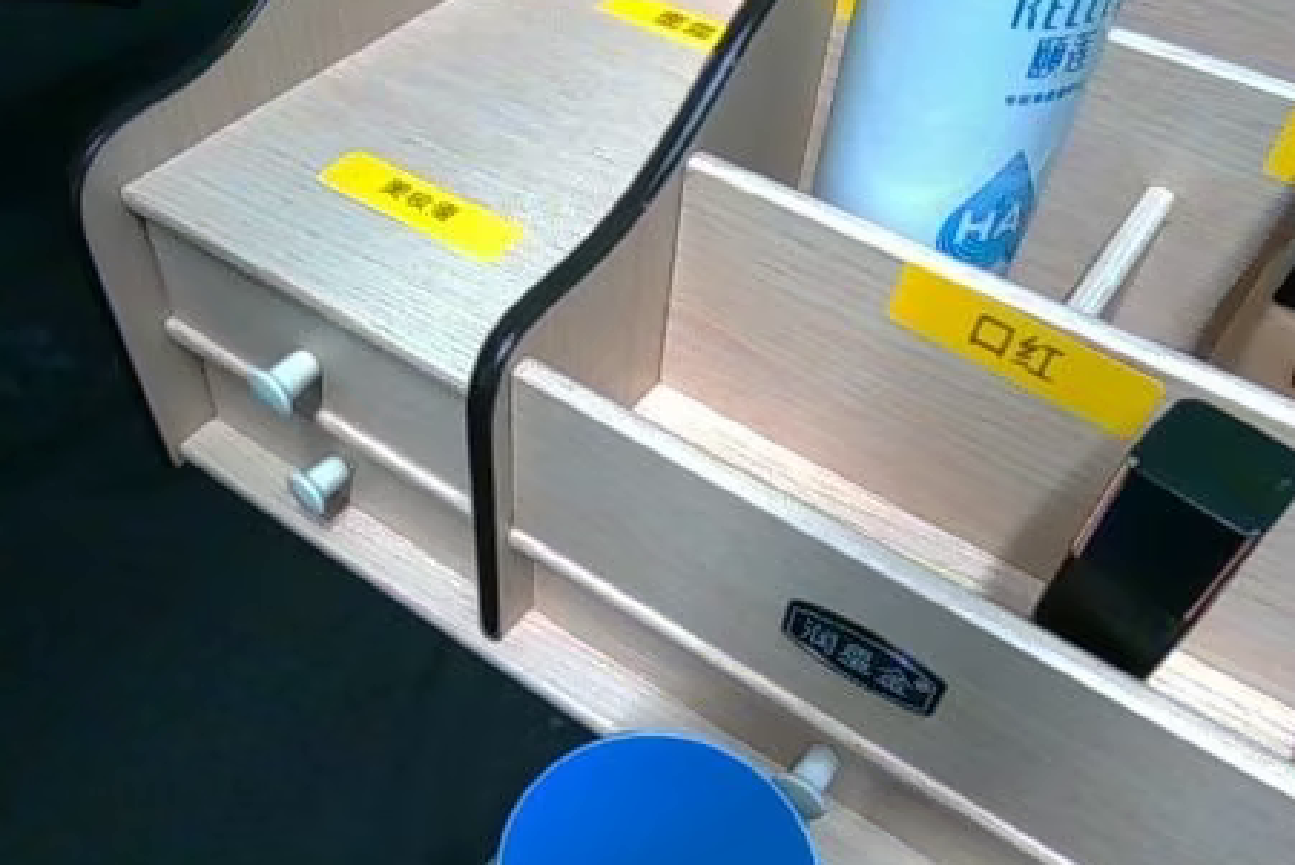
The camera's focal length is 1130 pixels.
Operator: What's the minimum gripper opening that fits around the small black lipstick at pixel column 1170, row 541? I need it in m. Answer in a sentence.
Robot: A gripper closing on the small black lipstick at pixel column 1170, row 541 needs an opening of about 0.018 metres.
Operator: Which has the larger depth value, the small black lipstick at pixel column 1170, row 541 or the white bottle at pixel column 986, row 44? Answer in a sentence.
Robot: From the camera's viewpoint, the farther of the small black lipstick at pixel column 1170, row 541 and the white bottle at pixel column 986, row 44 is the white bottle.
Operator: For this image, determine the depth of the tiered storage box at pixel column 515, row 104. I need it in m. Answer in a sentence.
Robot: The distance between the lens and the tiered storage box at pixel column 515, row 104 is 0.274 metres.
